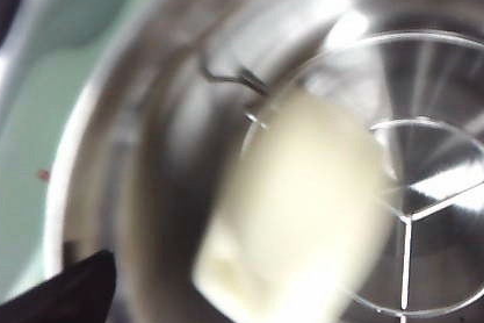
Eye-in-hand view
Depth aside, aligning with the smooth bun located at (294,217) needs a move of 0.2 inches to the left and 0.5 inches up.
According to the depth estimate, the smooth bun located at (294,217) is 4.8 inches from the camera.
